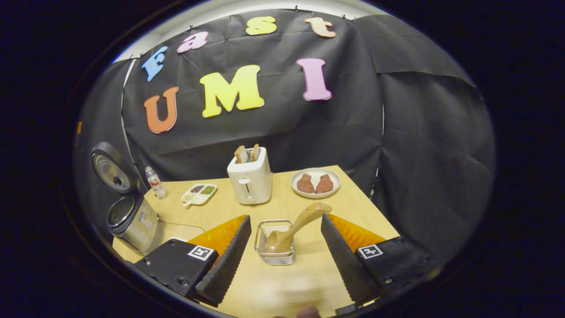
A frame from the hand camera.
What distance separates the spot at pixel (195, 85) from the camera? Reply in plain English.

In this image, the depth of the spot at pixel (195, 85) is roughly 0.604 m.

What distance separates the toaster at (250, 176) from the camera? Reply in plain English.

In this image, the depth of the toaster at (250, 176) is roughly 0.440 m.

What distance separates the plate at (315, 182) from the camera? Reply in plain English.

In this image, the depth of the plate at (315, 182) is roughly 0.573 m.

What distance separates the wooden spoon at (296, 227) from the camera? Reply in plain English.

In this image, the depth of the wooden spoon at (296, 227) is roughly 0.220 m.

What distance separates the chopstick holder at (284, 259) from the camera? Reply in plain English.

In this image, the depth of the chopstick holder at (284, 259) is roughly 0.232 m.

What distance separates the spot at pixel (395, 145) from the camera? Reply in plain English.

In this image, the depth of the spot at pixel (395, 145) is roughly 0.691 m.

